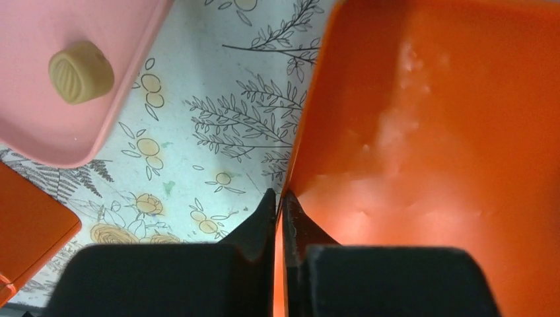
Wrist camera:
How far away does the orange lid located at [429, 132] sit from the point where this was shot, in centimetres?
approximately 11.9 cm
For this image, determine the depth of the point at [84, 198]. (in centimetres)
approximately 18.3 cm
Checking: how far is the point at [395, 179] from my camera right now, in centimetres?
approximately 13.4 cm
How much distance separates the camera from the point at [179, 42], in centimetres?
approximately 11.8 cm
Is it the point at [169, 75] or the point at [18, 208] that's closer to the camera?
the point at [169, 75]
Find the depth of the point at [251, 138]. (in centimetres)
approximately 13.8 cm
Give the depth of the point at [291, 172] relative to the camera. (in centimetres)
approximately 14.2 cm
